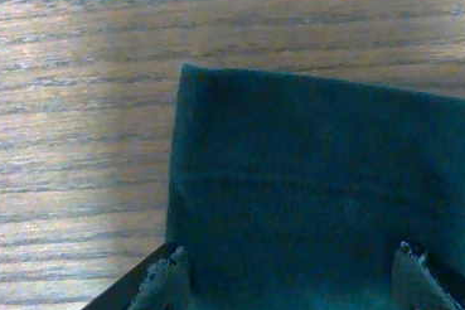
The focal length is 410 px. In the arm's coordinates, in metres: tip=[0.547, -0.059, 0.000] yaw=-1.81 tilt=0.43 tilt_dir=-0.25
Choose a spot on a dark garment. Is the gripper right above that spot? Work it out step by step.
Dark garment: pixel (329, 168)
Going straight down, the gripper lands at: (287, 257)
Gap right in the image ≈ 0.009 m
Gap up in the image ≈ 0.022 m
Image right, in the arm's axes = (cos(yaw), sin(yaw)) = (cos(-1.81), sin(-1.81)) = (-0.237, -0.972)
Image up, in the arm's axes = (-sin(yaw), cos(yaw)) = (0.972, -0.237)
Move = gap right * image right + gap up * image up = 0.009 * (-0.237, -0.972) + 0.022 * (0.972, -0.237) = (0.019, -0.014) m
Goal = tip + move = (0.547, -0.059) + (0.019, -0.014) = (0.566, -0.073) m
Distance to move = sqrt(0.019^2 + (-0.014)^2) = 0.024 m
Lined up (within 0.02 m)? 0.024 >= 0.02, so no
